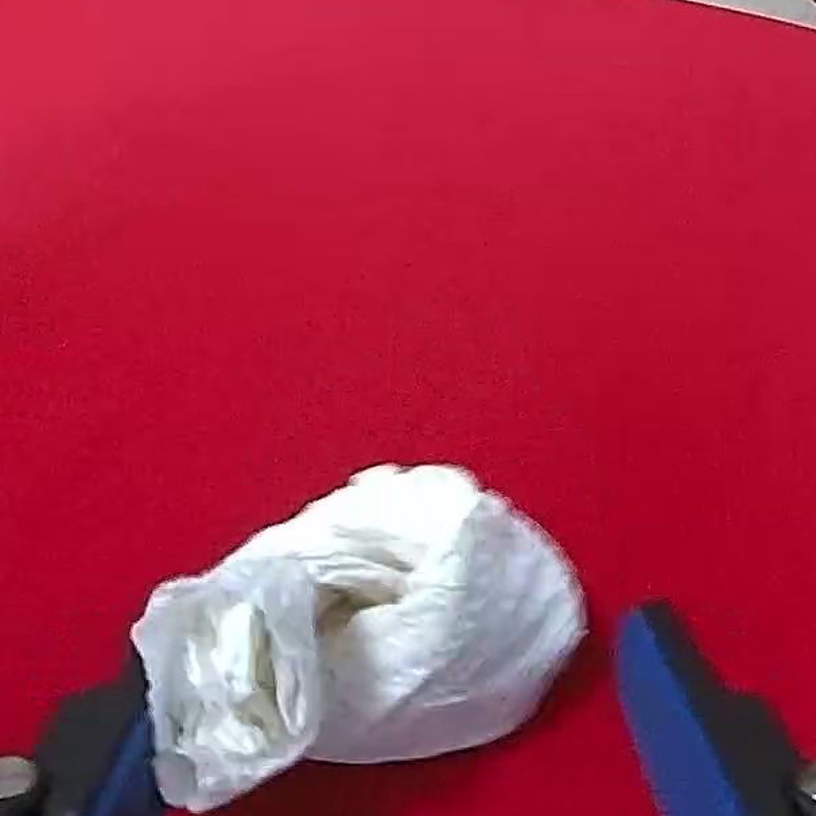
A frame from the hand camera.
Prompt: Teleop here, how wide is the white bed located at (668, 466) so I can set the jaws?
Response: Not in view.

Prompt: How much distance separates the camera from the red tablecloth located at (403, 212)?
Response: 7.4 inches.

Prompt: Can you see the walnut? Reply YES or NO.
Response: NO.

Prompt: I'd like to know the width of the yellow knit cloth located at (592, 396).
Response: Yellow knit cloth not visible.

